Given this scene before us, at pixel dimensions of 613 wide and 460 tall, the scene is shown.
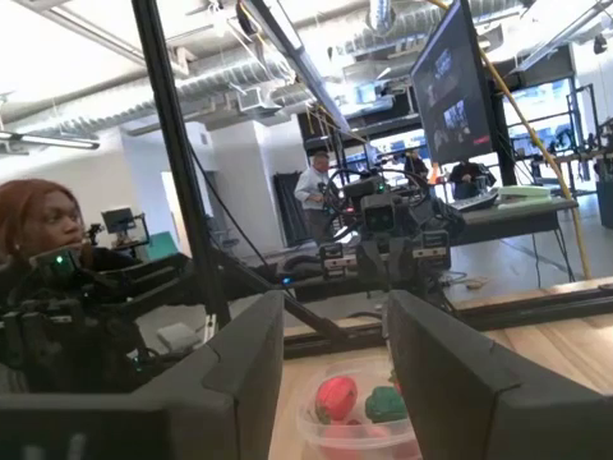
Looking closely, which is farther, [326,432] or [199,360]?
[326,432]

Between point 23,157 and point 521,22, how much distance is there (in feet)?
18.279

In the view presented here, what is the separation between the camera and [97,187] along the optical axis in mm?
4679

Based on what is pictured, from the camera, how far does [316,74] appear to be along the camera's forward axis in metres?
4.010

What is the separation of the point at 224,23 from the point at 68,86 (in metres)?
1.762

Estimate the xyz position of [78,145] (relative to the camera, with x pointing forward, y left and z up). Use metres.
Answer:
(4.659, 2.598, 0.966)

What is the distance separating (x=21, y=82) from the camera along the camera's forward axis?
368.6 centimetres

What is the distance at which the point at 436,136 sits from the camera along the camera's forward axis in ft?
3.993

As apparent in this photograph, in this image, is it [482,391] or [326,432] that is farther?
[326,432]

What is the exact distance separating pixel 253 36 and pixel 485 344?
13.411 feet

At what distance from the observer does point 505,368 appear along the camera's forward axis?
2.56 inches

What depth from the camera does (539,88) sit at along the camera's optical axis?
4567 millimetres

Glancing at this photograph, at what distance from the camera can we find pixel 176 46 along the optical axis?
11.922 feet

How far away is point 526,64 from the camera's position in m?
4.447

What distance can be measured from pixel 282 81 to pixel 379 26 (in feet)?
3.946

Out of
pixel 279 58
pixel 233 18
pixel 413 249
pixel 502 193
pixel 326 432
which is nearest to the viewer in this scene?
pixel 326 432

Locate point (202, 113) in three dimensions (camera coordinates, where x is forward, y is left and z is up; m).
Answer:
(4.787, 1.208, 1.353)
